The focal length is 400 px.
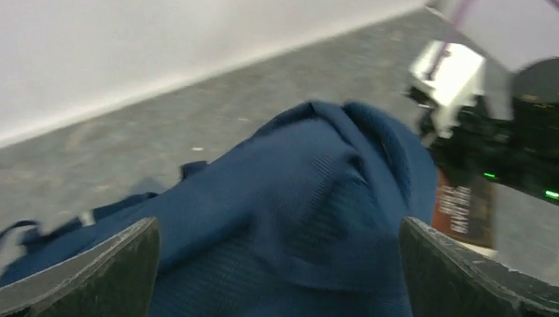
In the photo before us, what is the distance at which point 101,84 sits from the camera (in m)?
0.706

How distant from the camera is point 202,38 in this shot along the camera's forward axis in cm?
74.2

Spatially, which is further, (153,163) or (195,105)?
(195,105)

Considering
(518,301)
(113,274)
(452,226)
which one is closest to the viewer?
(518,301)

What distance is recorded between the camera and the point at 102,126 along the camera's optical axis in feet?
2.283

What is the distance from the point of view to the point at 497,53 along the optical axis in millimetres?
859

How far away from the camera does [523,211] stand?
0.617 m

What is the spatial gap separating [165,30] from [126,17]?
0.226ft

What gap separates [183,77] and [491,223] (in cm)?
58.4

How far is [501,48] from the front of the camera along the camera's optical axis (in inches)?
33.75

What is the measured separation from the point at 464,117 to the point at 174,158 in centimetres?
44.6

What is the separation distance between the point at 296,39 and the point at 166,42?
10.57 inches

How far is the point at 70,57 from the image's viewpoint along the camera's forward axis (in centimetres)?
64.7

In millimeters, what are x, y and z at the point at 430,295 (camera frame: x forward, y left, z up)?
(114, -44, -40)

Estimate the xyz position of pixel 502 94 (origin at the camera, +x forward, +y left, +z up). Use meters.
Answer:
(0.779, -0.434, 0.123)

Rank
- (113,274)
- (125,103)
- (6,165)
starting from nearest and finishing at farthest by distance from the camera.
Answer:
(113,274)
(6,165)
(125,103)

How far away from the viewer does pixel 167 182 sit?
63.0 centimetres

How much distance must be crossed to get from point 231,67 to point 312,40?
0.184 meters

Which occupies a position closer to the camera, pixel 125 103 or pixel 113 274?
pixel 113 274

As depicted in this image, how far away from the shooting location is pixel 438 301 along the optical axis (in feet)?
0.355

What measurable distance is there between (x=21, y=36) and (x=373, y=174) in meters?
0.597

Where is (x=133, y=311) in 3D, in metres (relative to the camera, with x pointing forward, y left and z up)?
(0.119, 0.044, -0.046)

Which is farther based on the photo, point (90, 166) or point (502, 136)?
point (90, 166)
